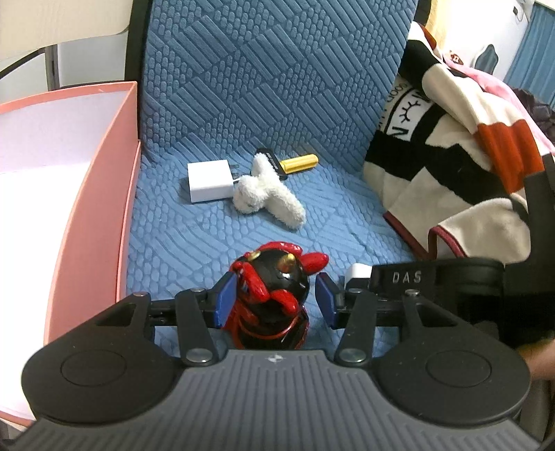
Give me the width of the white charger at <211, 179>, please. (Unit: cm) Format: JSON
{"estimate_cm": 5}
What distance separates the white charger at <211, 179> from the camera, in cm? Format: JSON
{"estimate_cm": 29}
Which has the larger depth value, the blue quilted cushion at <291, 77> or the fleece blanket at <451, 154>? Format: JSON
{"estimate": "blue quilted cushion"}
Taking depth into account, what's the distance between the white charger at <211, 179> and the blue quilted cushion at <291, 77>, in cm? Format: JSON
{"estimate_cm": 17}
